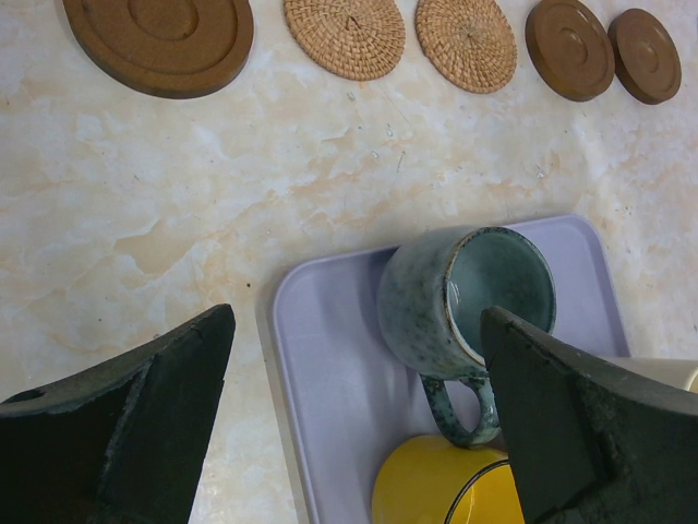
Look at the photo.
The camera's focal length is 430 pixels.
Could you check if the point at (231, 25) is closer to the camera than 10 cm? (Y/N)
N
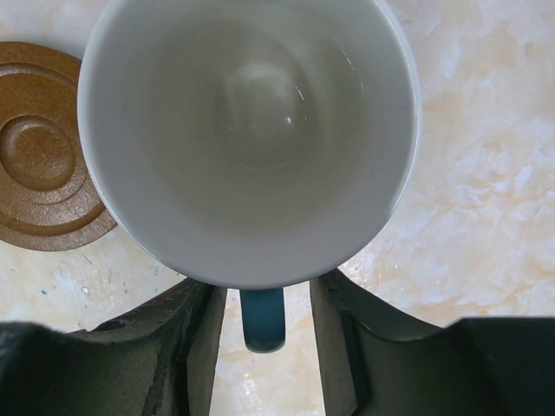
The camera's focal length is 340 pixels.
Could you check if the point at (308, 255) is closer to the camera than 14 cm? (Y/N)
Y
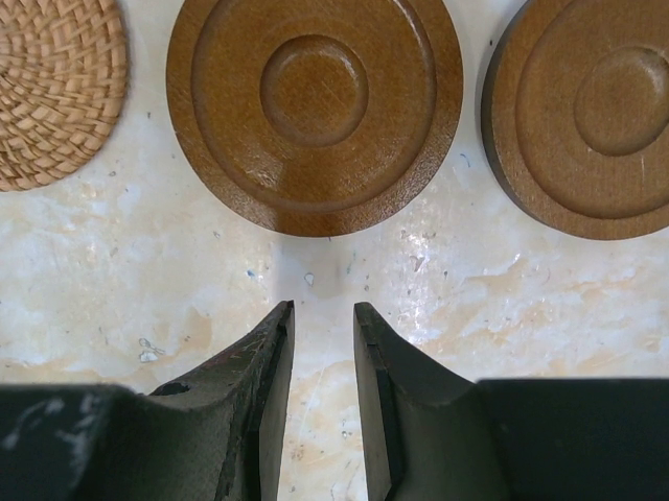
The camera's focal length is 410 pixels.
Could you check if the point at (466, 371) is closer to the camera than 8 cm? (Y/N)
N
